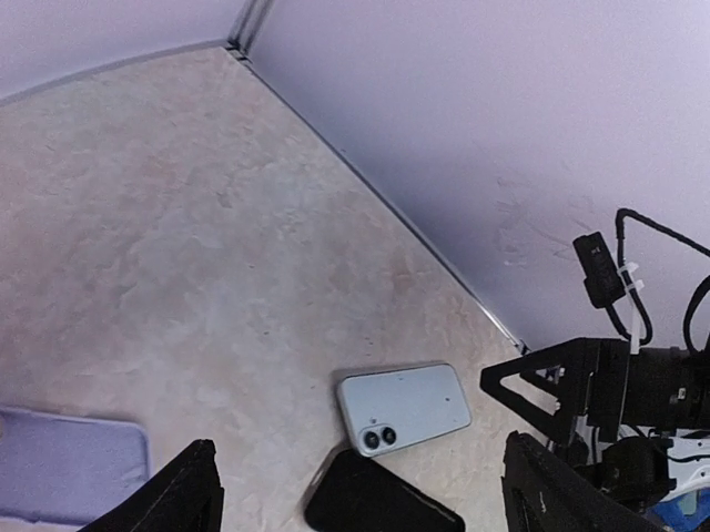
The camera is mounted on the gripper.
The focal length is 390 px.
(1) Does the gap between the lens and the spot at pixel column 161, row 143 exceed 50 cm? Return JSON.
Solution: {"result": false}
(2) the depth at the spot at pixel column 284, row 377? Measure in cm. Return JSON.
Solution: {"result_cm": 30.7}
(3) what is distance of the spot at pixel column 160, row 116 to the camera
Measure in cm. Return JSON.
Solution: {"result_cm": 37.0}
(4) I need to know which of the spot at pixel column 250, row 216 and the spot at pixel column 262, row 42 is farther from the camera. Return JSON.
Solution: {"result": "spot at pixel column 262, row 42"}
(5) Estimate how far the spot at pixel column 161, row 143 lies from the spot at pixel column 155, row 65 in the physical scene. Measure in cm. Return JSON.
Solution: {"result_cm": 14.4}
(6) Depth estimate for the spot at pixel column 452, row 330, please. Measure in cm. Return JSON.
Solution: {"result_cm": 43.7}
(7) Give me the range from the camera to the spot at pixel column 155, row 65. Measure in cm. Return JSON.
Solution: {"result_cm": 40.3}
